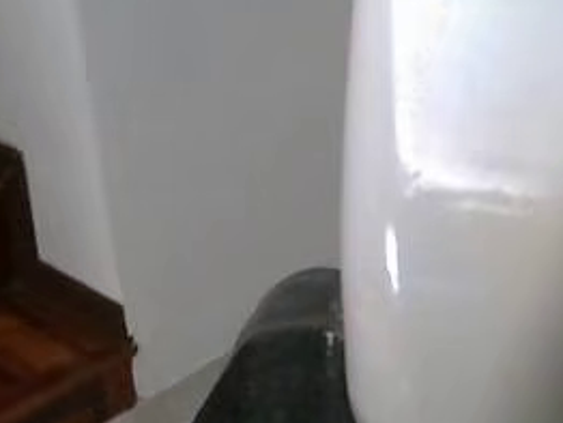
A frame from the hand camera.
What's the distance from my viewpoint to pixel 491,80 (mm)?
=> 57 mm
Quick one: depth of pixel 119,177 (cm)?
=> 106.4 cm
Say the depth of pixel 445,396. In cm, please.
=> 5.6 cm
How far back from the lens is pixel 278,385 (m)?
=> 0.061 m
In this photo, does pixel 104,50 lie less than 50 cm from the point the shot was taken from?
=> no
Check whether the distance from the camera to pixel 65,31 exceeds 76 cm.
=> yes
